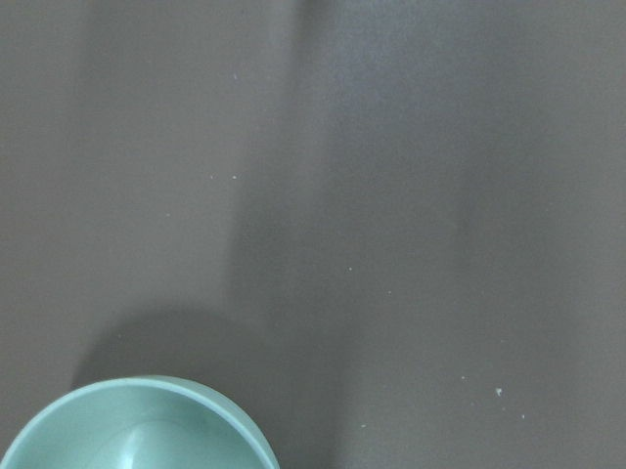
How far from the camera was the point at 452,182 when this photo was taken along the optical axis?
241 millimetres

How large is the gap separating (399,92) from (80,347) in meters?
0.226

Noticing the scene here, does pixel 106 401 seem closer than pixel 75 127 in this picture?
Yes

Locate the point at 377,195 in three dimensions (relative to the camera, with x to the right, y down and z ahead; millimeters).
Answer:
(34, -20, 243)

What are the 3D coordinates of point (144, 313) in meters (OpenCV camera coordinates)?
(-0.094, 0.044, 0.250)

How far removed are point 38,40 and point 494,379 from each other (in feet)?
1.043

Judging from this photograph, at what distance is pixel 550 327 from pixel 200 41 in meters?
0.245

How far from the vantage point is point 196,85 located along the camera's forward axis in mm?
254

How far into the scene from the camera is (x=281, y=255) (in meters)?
0.246

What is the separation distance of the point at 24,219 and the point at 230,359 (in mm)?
143

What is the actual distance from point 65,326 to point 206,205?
0.105 metres

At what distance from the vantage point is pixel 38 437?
0.658ft

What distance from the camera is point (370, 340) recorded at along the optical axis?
24.0cm

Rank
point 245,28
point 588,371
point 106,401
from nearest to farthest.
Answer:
point 106,401 → point 588,371 → point 245,28

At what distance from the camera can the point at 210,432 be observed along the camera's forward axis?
0.792ft

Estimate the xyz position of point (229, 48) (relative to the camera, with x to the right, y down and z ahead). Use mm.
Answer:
(-48, -104, 253)

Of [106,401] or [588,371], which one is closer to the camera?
[106,401]

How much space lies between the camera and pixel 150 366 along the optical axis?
0.249 m

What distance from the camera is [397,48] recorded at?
246mm

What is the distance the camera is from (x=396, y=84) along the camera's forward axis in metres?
0.245

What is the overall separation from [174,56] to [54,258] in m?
0.133

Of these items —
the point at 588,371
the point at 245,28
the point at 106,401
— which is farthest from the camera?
the point at 245,28
